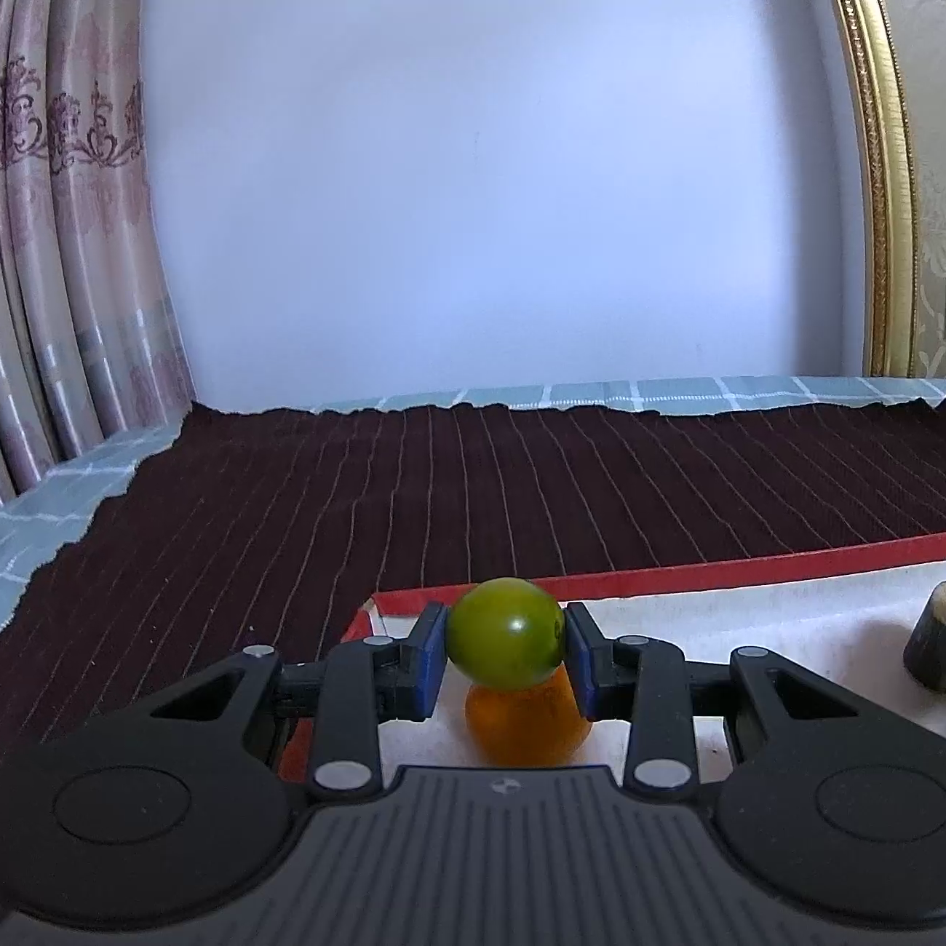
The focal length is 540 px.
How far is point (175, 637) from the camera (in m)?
0.251
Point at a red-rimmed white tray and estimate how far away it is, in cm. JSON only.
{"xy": [838, 612], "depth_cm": 20.8}
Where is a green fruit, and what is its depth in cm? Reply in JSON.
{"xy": [503, 632], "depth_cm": 13.0}
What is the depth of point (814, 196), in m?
0.593
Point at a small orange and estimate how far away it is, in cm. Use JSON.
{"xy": [535, 727], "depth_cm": 16.1}
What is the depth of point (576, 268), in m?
0.742
